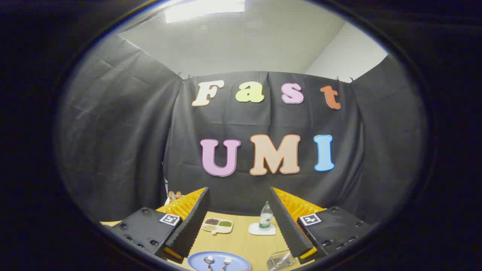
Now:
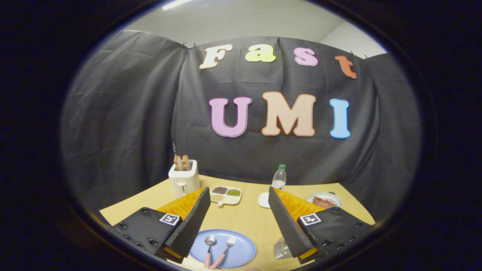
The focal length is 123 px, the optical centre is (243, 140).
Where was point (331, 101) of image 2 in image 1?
[315, 137]
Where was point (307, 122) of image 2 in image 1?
[292, 161]
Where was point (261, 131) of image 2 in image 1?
[249, 171]
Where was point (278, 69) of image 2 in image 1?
[266, 109]
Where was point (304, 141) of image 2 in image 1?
[290, 177]
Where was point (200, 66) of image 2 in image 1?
[193, 103]
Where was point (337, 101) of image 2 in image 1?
[321, 137]
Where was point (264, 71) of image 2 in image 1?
[253, 112]
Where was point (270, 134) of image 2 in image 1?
[257, 174]
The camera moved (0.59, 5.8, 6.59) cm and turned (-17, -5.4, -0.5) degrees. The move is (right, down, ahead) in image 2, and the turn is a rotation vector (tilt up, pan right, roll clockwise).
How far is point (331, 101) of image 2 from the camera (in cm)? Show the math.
Match in image 1: (315, 137)
Lens distortion: too large to triangulate
Depth: about 61.5 cm
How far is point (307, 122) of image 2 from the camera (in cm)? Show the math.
Match in image 1: (292, 161)
Lens distortion: too large to triangulate
Depth: about 68.0 cm
